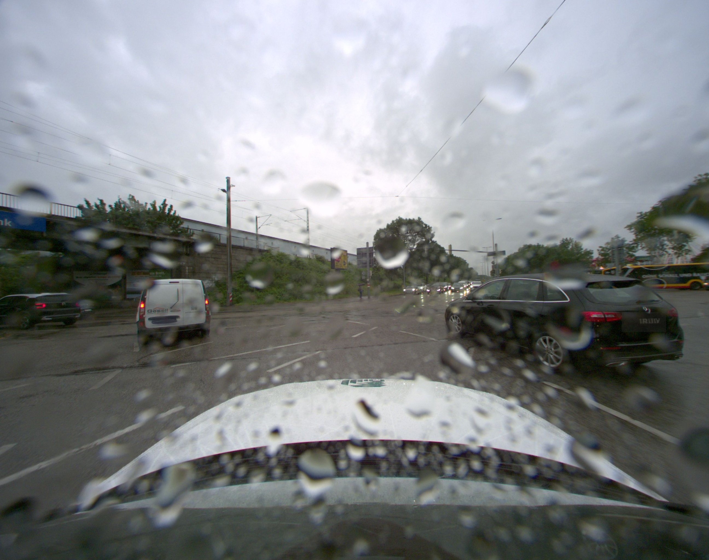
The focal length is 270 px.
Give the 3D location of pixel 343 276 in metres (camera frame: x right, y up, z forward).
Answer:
(-2.49, 0.39, 41.36)

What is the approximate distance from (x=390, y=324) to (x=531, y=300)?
191 inches

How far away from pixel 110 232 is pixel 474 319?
2616cm

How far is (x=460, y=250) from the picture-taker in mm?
33343

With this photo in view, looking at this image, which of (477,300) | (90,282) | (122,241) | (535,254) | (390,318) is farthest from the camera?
(535,254)

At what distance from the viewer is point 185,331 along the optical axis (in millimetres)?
7280

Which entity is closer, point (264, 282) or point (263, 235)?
point (264, 282)

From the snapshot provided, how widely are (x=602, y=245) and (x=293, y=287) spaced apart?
1934 inches

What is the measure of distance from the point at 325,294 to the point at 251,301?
8.02m

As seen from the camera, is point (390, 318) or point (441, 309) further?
point (441, 309)

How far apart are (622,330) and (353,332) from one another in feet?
18.5

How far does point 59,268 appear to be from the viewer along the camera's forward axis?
23.0m

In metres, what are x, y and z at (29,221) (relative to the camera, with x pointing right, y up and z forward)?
(-20.00, 3.40, 16.06)

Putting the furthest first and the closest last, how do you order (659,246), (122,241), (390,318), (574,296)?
(659,246) → (122,241) → (390,318) → (574,296)

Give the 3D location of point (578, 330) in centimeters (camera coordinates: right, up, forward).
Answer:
(310, -73, 375)

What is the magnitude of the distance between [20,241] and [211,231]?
38781 mm

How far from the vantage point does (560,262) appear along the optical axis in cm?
4881

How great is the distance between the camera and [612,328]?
342 centimetres

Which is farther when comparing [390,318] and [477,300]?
[390,318]

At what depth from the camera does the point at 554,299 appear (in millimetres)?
4234

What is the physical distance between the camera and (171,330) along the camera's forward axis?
706 centimetres

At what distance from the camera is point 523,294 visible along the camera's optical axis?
515 centimetres

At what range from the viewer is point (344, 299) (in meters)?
28.0
